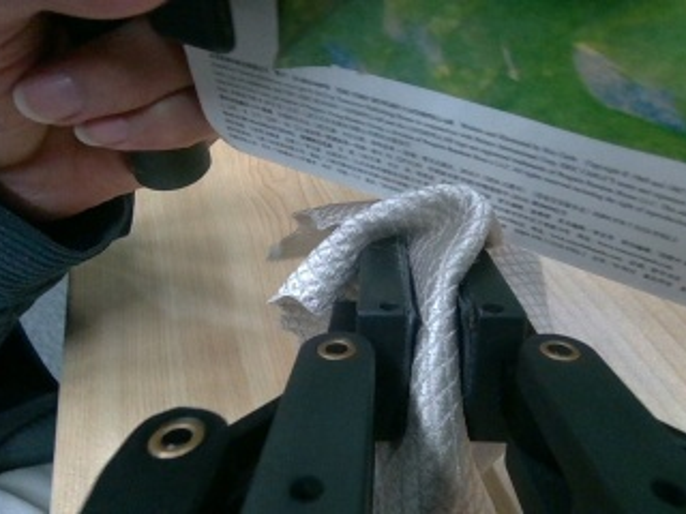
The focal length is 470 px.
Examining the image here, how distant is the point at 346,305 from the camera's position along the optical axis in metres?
0.091

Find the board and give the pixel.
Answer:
(584, 161)

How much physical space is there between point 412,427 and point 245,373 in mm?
137

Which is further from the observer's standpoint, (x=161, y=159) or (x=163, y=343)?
(x=163, y=343)

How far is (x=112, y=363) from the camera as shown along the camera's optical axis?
0.215m

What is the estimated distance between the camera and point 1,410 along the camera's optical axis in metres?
0.295

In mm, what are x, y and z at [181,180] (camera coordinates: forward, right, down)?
(141, -47, -22)

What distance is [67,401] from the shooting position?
207 millimetres

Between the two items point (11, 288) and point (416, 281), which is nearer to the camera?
point (416, 281)

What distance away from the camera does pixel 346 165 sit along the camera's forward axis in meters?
0.102

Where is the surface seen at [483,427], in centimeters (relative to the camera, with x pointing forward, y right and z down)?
(7.7, 2.4, 2.9)

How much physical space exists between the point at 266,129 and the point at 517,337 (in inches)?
2.72

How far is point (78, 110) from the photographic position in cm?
10.6

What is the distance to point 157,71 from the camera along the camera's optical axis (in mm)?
106

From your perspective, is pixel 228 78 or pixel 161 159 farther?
pixel 161 159

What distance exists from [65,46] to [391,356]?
0.324 feet

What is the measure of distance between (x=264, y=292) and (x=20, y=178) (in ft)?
0.373

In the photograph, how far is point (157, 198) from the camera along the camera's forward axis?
0.287 metres
